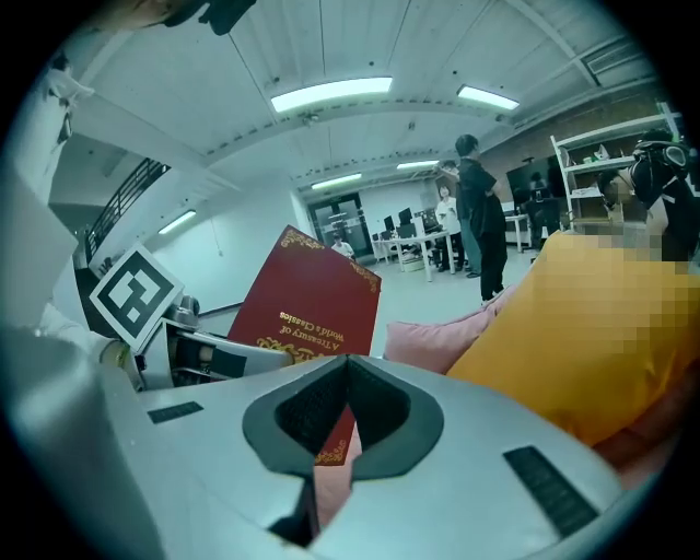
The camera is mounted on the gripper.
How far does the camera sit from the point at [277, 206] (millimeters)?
about 2969 mm
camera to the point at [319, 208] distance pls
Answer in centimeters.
about 430.3 cm
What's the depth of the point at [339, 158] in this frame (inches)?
about 120.7 in
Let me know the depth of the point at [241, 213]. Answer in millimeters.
about 2922 mm
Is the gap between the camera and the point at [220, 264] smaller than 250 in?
yes
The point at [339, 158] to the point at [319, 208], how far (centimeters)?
about 151.9 cm
